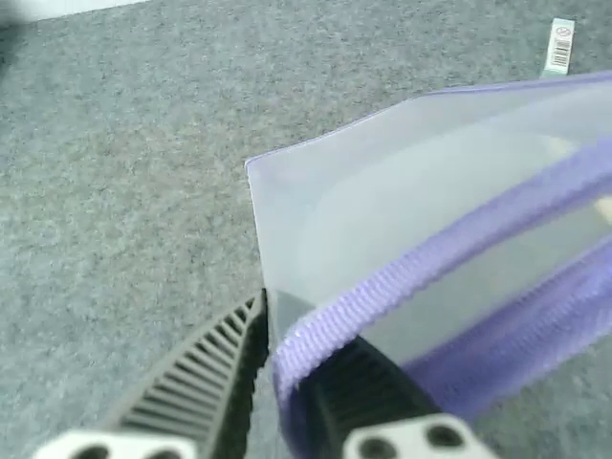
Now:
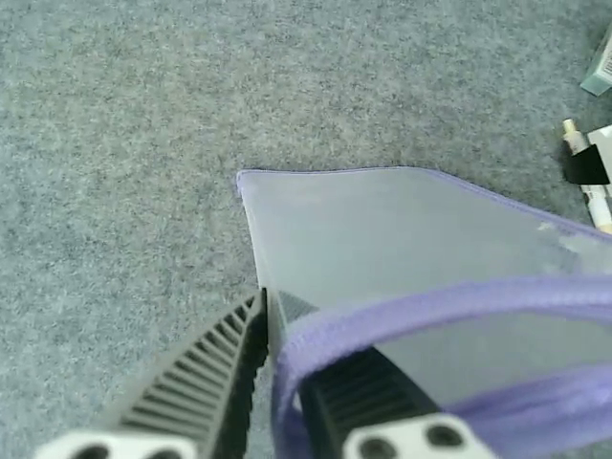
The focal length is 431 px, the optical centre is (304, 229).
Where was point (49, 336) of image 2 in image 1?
[51, 424]
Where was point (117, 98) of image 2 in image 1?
[109, 188]
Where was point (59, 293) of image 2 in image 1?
[61, 377]
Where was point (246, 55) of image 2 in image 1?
[221, 130]
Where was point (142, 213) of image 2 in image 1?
[139, 283]
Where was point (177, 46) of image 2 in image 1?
[159, 135]
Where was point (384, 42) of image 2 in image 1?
[343, 92]
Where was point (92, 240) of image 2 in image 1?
[91, 318]
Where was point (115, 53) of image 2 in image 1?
[105, 153]
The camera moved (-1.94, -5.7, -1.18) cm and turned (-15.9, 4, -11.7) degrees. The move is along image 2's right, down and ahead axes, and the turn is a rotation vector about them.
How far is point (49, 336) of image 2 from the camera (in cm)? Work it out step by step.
Same point in image 1: (51, 424)
Lens distortion: small
Corrected for the turn = (51, 424) rotated by (15.9, -4, 11.7) degrees = (5, 244)
Parallax in y = 244 − 336 = -92 px
Pixels from centre = 244 − 229 = 15 px
Depth = (focal length × move down − pixels from centre × move ahead) / parallax = (431 × (-5.7) − 15 × (-1.18)) / (-92) = (-2456.7 − (-17.7)) / (-92) = -2439 / (-92) = 26.5 cm
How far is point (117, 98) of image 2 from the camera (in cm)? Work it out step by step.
Same point in image 1: (109, 188)
Lens distortion: small
Corrected for the turn = (109, 188) rotated by (15.9, -4, 11.7) degrees = (80, 9)
Parallax in y = 9 − 98 = -89 px
Pixels from centre = 9 − 229 = -220 px
Depth = (focal length × move down − pixels from centre × move ahead) / parallax = (431 × (-5.7) − (-220) × (-1.18)) / (-89) = (-2456.7 − 259.6) / (-89) = -2716.3 / (-89) = 30.5 cm
